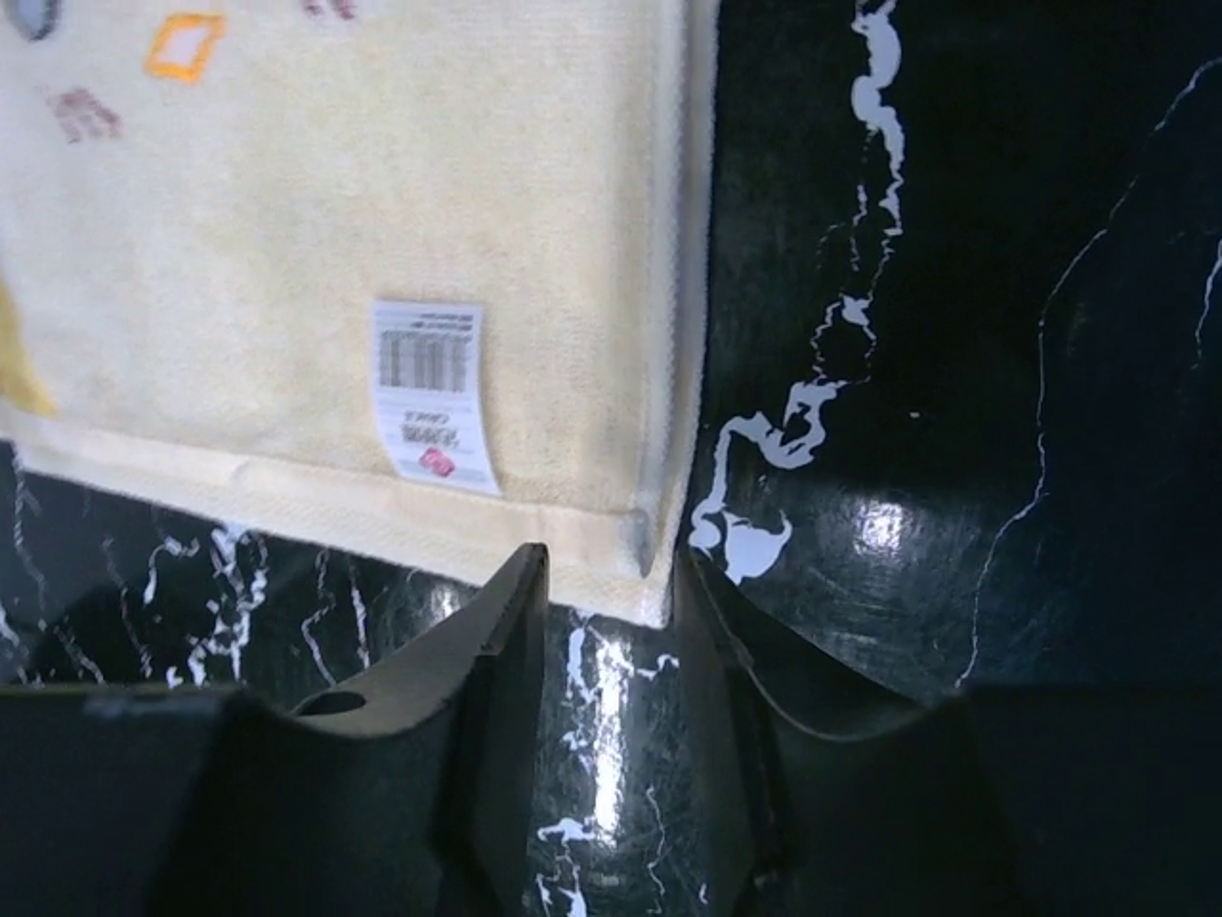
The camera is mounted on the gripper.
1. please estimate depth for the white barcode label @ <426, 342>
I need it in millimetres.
About 172mm.
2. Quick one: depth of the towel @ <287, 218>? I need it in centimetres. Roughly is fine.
I'd estimate 17cm.
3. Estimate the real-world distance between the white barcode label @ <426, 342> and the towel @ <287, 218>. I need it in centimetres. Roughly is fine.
Straight line: 4cm.
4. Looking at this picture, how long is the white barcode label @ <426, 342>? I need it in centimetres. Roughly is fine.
4cm, roughly.
